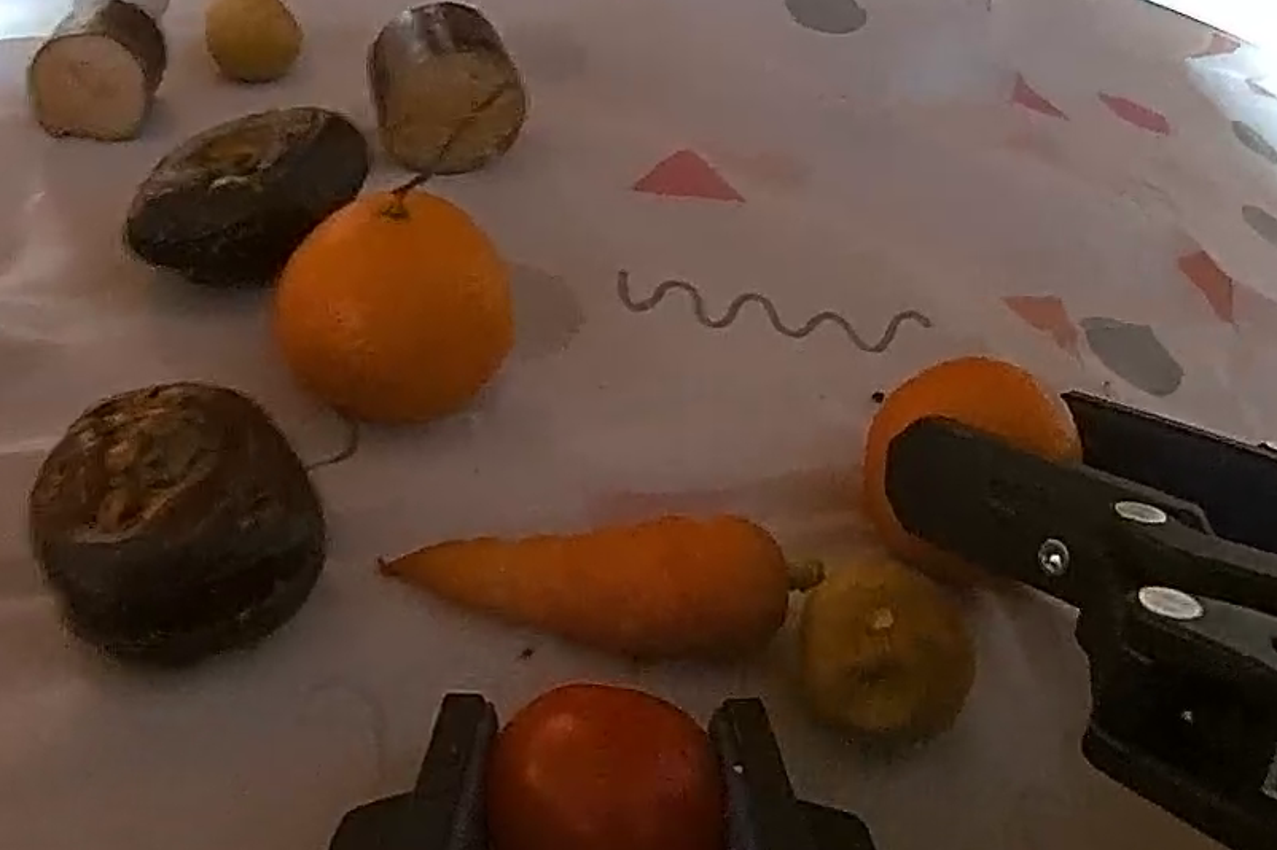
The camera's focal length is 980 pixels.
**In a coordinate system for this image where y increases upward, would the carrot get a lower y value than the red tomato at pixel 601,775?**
No.

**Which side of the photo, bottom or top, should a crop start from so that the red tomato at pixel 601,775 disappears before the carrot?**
Bottom.

